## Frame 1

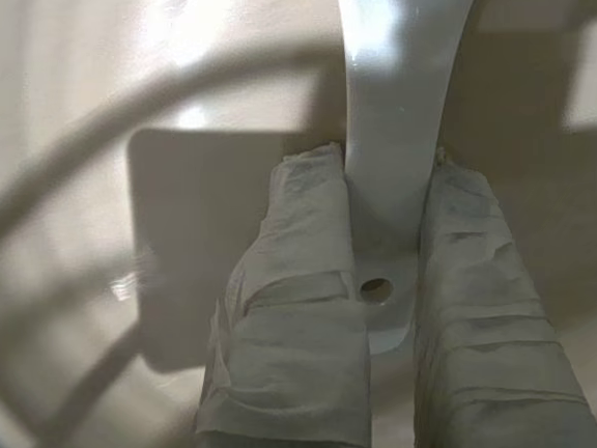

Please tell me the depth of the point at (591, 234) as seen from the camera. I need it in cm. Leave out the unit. 14.2
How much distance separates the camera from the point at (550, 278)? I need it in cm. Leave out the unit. 14.6
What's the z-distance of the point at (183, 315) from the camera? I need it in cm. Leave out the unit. 14.6
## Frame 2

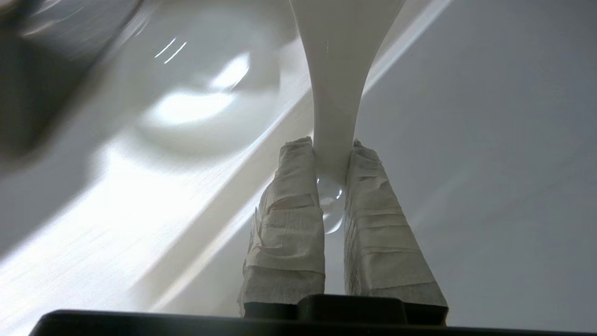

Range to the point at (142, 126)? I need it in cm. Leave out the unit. 25.1
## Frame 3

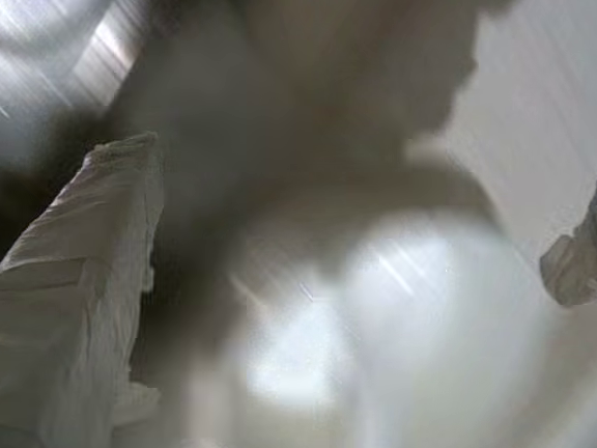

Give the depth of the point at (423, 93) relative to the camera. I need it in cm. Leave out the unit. 25.0
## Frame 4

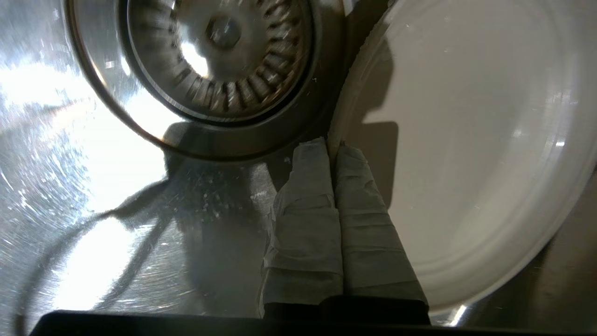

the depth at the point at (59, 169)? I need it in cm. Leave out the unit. 16.1
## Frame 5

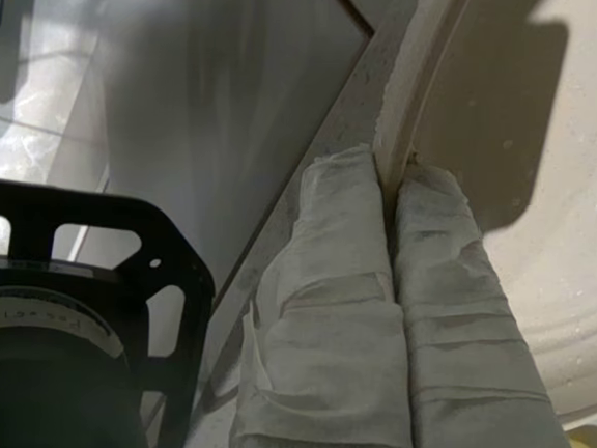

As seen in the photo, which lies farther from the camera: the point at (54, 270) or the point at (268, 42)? point at (268, 42)
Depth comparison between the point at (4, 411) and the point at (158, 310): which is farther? point at (158, 310)
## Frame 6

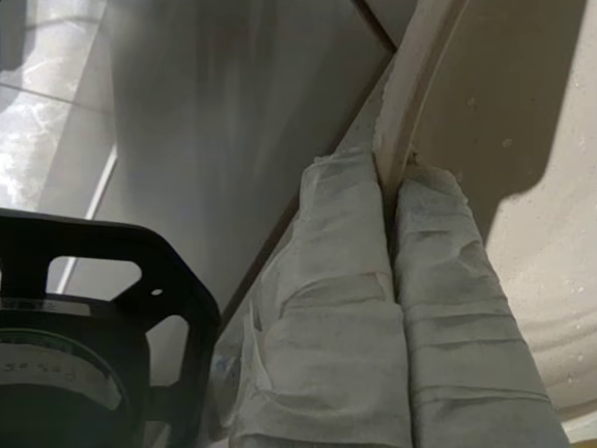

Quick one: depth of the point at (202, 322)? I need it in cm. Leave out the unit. 27.5
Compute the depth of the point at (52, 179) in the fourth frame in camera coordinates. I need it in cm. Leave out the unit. 16.1
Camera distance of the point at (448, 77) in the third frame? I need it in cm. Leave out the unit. 25.0
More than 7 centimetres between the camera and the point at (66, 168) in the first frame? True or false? True
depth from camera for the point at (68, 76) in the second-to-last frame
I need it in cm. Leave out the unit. 91.8
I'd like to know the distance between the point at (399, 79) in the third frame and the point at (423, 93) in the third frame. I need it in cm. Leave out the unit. 1.1
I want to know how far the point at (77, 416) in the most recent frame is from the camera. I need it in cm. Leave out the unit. 20.4
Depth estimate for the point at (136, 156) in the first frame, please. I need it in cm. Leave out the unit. 13.4
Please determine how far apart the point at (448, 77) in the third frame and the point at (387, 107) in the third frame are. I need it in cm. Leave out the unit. 2.6
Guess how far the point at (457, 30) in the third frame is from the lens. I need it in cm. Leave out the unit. 24.3
